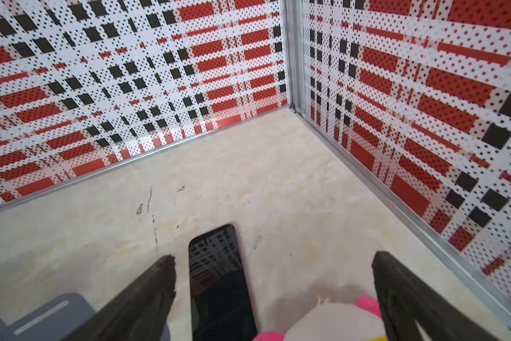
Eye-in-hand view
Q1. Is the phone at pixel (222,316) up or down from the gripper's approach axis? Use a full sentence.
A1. In gripper coordinates, the vertical direction toward the phone at pixel (222,316) is down.

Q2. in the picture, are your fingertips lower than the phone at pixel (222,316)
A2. No.

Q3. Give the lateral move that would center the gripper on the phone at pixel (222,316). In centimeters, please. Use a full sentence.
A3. I need to move sideways to line up with the phone at pixel (222,316), and the move is 6.1 cm left.

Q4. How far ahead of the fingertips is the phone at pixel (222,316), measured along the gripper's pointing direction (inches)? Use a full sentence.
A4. Depth-wise, along the approach, the phone at pixel (222,316) lies in front of the fingers by 3.0 in.

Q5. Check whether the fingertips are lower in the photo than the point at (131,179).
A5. Yes.

